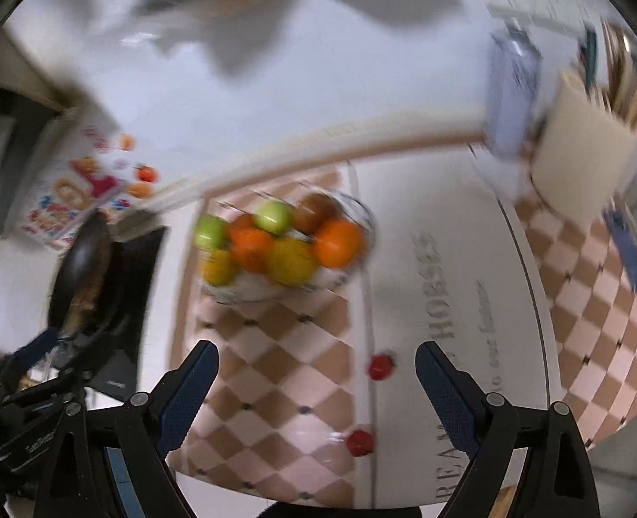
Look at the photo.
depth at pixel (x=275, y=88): 36.6 centimeters
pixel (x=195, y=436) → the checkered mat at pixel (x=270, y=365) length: 18.3 centimeters
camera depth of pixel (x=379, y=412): 26.9 centimeters
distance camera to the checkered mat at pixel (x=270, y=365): 33.6 centimeters
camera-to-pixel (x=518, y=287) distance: 27.8 centimeters
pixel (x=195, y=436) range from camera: 31.3 centimeters
